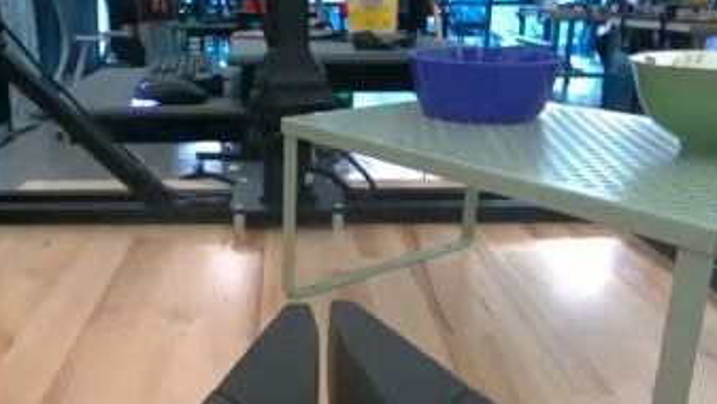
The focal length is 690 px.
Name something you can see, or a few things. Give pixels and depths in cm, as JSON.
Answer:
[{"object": "rack", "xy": [605, 164], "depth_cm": 41.3}, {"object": "blue bowl", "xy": [484, 83], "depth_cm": 52.9}]

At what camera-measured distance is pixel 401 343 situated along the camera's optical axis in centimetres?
9.0

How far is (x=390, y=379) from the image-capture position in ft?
0.259

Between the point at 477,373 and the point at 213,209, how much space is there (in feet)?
1.216

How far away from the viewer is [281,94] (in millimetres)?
712

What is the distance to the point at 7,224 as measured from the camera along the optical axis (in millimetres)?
714

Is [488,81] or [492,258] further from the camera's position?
[492,258]

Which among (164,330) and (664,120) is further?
(164,330)

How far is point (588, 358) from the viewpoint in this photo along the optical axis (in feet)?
1.648

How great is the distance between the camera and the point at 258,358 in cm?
8.2

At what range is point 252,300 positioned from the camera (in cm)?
56.5

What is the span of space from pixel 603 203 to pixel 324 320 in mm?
243

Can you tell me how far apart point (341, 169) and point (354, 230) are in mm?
114

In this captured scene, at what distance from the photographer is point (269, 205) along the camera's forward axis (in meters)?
0.742

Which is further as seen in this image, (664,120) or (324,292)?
(324,292)

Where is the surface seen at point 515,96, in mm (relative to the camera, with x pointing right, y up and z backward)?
(113, 77, -530)

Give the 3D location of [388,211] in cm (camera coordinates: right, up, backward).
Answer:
(2.9, -1.1, -75.8)

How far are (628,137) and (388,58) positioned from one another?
2.198 feet
